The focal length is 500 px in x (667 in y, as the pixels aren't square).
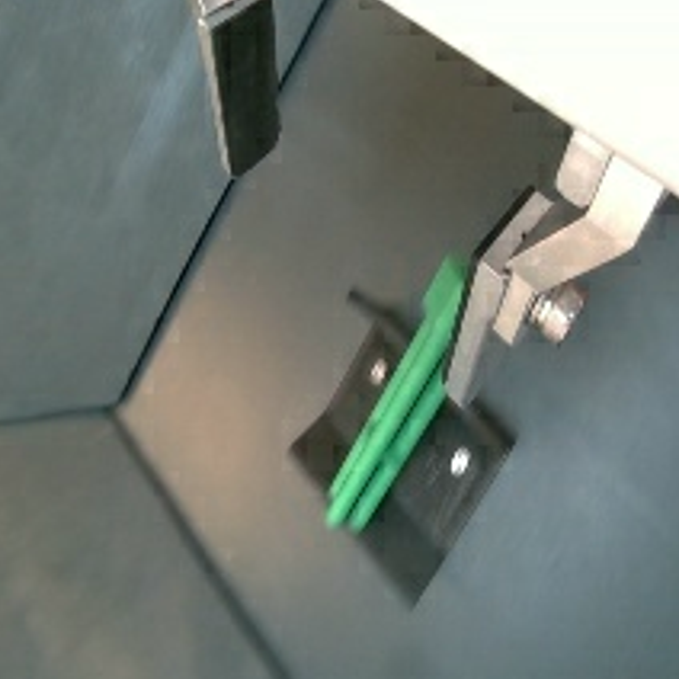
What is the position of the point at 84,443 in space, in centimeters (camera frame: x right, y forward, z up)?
(-24.0, 46.1, -7.4)

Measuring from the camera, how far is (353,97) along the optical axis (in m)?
0.409

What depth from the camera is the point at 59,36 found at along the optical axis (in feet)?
1.254

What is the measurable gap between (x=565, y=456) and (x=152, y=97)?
1.237 ft

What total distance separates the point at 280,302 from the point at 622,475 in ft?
0.874

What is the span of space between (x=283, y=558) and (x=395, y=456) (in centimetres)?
14.2

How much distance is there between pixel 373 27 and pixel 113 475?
0.371 meters

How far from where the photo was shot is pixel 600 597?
0.320m

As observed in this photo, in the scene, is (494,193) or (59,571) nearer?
(494,193)

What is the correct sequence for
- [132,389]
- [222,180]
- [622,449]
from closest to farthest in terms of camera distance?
[622,449] < [222,180] < [132,389]

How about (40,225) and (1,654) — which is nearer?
(1,654)

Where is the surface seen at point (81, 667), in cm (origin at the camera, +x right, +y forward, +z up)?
(-19.6, 37.0, -18.8)

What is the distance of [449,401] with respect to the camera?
357mm

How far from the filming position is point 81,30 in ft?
1.262

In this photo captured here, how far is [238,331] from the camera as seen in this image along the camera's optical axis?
0.435 meters

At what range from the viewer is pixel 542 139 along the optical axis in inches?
13.89

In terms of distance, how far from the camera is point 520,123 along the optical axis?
0.359 meters

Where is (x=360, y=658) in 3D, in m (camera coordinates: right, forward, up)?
(0.016, 0.375, -0.180)

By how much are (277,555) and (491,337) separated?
0.321 m

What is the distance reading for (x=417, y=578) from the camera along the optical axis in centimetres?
33.7

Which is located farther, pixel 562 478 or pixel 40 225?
pixel 40 225

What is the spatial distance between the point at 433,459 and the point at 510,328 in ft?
0.812

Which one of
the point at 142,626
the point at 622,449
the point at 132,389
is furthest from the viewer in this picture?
the point at 132,389
